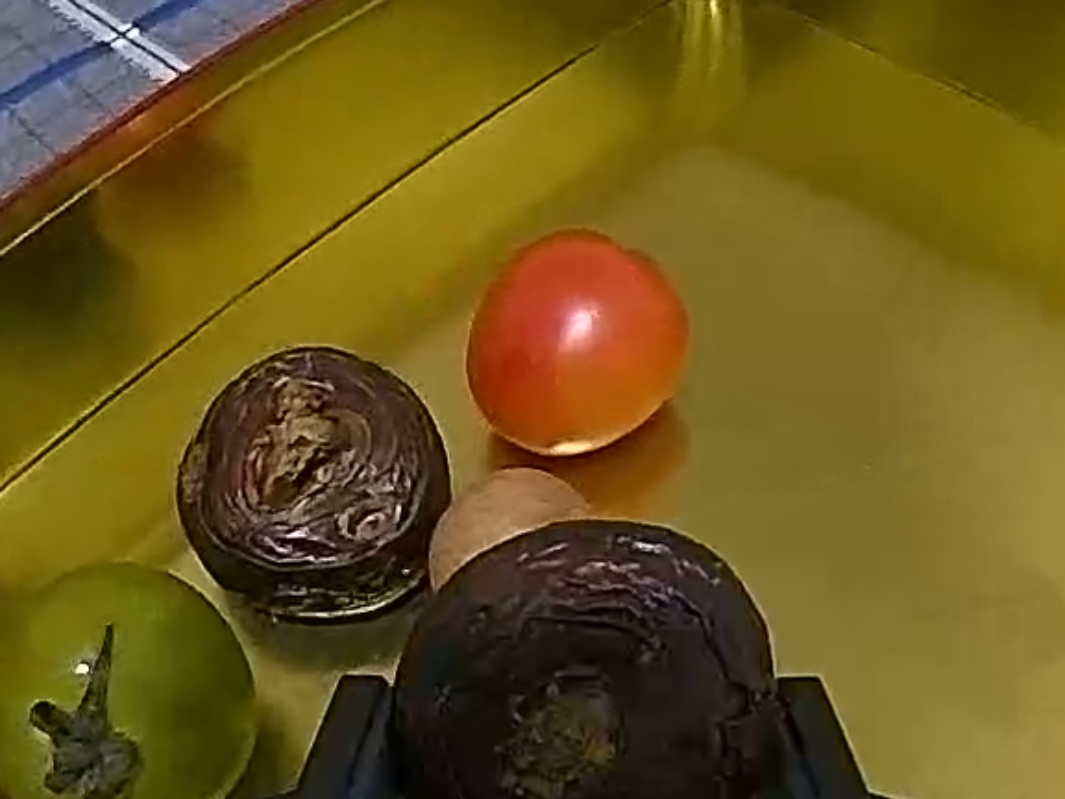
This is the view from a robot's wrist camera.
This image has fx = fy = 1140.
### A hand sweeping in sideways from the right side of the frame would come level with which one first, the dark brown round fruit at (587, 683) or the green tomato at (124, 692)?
The dark brown round fruit.

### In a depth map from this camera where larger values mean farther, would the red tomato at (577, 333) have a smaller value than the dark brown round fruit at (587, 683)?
No.

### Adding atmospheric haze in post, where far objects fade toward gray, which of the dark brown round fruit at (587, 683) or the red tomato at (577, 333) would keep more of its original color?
The dark brown round fruit.

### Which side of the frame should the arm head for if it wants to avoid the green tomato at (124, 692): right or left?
Right.

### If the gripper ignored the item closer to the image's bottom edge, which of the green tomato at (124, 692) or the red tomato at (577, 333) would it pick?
The red tomato.

